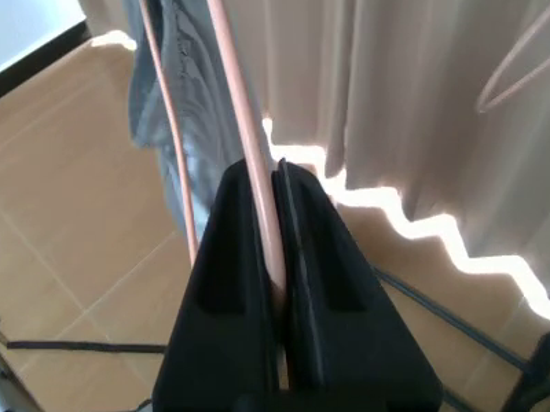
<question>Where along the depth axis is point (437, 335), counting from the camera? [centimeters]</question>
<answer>About 110.2 cm</answer>
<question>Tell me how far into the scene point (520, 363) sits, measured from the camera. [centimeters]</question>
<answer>About 103.5 cm</answer>
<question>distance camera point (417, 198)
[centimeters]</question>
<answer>About 112.6 cm</answer>
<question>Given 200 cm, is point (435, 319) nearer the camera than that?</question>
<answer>Yep</answer>
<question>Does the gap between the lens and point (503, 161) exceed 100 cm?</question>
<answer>Nope</answer>
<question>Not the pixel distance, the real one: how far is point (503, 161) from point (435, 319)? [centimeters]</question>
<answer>About 46.5 cm</answer>
